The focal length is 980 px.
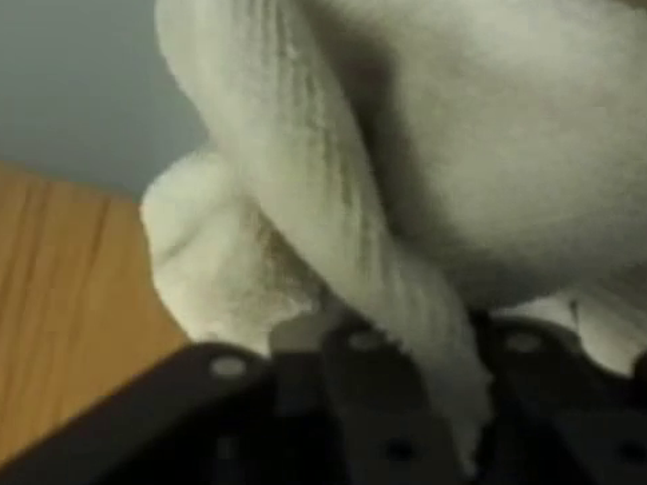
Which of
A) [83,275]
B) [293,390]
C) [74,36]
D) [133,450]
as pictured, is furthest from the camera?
[74,36]

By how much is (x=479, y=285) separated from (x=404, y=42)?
0.119 feet

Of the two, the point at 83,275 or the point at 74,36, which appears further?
the point at 74,36

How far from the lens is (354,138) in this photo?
13.8cm

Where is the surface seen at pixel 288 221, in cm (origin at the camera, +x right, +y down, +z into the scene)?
(-0.5, -0.3, 13.6)

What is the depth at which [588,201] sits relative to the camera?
13.7cm

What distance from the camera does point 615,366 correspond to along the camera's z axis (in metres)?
0.152

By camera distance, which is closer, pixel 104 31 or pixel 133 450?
pixel 133 450

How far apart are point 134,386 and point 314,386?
0.079ft

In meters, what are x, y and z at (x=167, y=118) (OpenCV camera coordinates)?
(-0.106, -0.084, 0.654)

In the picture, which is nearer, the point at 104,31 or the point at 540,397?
the point at 540,397

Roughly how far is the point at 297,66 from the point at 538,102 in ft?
0.107

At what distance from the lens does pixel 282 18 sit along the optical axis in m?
0.134

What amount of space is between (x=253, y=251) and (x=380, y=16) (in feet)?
0.127

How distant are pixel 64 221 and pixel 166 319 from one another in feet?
0.101

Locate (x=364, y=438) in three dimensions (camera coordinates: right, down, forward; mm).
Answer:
(4, 20, 102)

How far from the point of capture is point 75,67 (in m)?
0.640

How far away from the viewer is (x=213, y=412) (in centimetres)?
11.3

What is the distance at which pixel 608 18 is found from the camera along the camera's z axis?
13.3cm

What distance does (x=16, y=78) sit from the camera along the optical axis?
2.047 feet

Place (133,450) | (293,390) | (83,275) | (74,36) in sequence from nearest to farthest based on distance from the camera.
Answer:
(133,450), (293,390), (83,275), (74,36)

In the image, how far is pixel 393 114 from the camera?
143 millimetres

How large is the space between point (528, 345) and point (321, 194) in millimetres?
33
